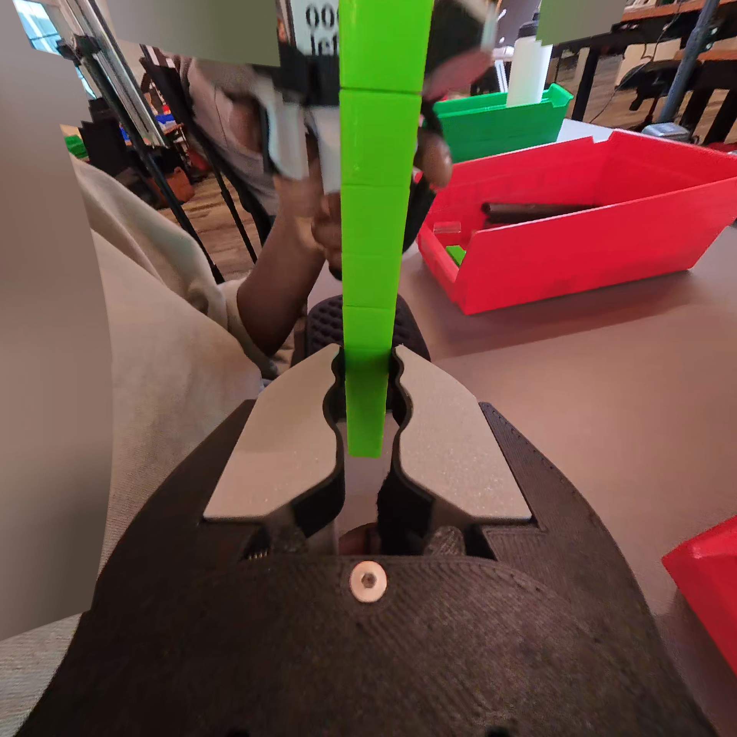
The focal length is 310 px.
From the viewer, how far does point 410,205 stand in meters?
0.152

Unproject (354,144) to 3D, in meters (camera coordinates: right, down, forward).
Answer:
(-0.003, -0.057, 0.078)

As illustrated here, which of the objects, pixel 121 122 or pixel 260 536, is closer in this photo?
pixel 260 536

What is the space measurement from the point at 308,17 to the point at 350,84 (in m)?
0.160

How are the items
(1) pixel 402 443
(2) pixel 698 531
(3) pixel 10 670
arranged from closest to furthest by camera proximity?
(1) pixel 402 443 < (3) pixel 10 670 < (2) pixel 698 531

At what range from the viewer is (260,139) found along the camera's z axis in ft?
0.409

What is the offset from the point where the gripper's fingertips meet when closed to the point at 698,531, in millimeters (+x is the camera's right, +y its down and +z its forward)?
(200, 107, 42)

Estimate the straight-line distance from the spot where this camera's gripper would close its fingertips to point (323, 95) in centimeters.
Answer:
13.0

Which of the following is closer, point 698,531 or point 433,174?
point 433,174

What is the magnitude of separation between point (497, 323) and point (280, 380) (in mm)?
299

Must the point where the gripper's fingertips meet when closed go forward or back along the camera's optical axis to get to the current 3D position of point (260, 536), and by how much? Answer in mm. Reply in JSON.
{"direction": "back", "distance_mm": 83}

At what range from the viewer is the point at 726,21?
1.588m

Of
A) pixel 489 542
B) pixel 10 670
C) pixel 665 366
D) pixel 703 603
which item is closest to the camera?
pixel 489 542

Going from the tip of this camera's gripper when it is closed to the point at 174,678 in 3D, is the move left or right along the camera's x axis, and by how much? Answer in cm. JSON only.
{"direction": "left", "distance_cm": 2.5}

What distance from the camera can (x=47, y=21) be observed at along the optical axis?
335.6 cm

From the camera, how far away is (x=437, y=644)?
1.71 inches

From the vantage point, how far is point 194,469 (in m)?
0.073

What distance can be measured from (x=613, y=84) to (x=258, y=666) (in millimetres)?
5909

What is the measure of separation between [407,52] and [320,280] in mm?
425

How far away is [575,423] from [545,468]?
21.3 centimetres

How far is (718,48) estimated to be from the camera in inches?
54.07

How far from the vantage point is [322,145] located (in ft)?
0.536

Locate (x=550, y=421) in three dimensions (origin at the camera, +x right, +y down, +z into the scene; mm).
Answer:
(148, 43, 251)

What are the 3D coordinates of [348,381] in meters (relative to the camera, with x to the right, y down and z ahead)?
(-0.009, 0.006, 0.133)

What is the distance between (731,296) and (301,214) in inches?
17.00

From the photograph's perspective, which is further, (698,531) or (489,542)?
(698,531)

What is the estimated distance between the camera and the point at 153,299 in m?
0.241
